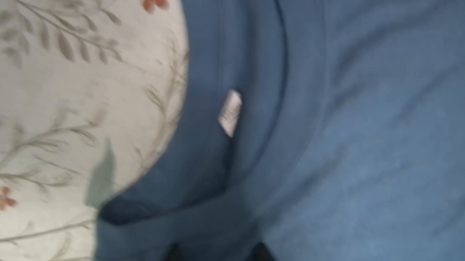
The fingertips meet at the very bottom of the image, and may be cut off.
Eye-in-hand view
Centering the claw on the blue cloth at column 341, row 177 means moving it 6cm right and 3cm up.
